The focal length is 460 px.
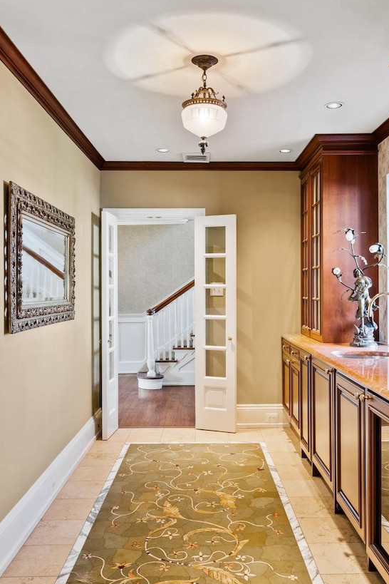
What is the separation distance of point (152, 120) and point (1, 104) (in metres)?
1.37

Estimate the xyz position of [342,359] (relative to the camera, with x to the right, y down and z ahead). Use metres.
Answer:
(0.94, 0.43, 2.88)

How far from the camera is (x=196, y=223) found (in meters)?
4.69

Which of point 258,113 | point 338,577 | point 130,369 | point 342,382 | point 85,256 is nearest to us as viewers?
point 338,577

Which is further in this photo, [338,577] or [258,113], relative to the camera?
[258,113]

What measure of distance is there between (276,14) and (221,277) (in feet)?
9.01

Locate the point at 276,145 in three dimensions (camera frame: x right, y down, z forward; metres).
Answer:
(0.75, -1.34, 4.23)

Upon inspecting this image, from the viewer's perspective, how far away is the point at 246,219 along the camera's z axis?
4.81 metres

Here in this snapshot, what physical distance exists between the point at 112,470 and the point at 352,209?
2958 mm

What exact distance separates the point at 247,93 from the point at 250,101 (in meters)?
0.14

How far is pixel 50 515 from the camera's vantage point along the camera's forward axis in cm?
287

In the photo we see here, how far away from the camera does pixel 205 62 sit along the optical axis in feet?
8.56

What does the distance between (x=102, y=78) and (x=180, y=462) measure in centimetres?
291

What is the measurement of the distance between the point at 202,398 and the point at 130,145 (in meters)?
2.58

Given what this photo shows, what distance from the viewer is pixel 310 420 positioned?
3435mm

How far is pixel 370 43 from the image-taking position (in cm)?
244

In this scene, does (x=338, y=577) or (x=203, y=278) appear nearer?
(x=338, y=577)

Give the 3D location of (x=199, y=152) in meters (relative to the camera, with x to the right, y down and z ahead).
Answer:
(0.05, -1.34, 4.42)

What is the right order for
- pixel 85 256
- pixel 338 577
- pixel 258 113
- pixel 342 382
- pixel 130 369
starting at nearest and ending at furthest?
1. pixel 338 577
2. pixel 342 382
3. pixel 258 113
4. pixel 85 256
5. pixel 130 369

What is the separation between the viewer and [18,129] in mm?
2651

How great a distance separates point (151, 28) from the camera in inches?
91.3

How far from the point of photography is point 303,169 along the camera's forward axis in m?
4.64

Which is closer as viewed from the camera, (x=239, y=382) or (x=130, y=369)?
(x=239, y=382)
